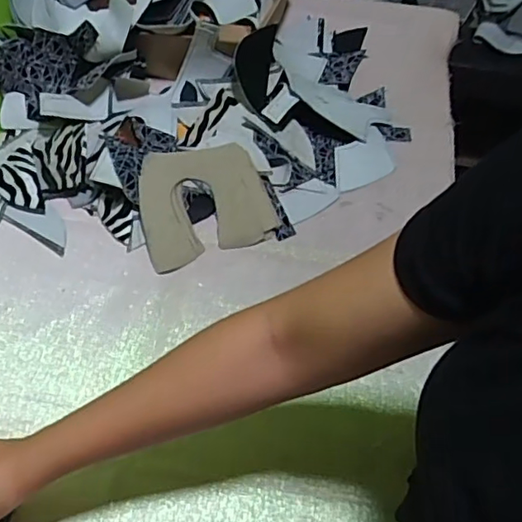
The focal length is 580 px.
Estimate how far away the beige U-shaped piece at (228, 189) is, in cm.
70.5
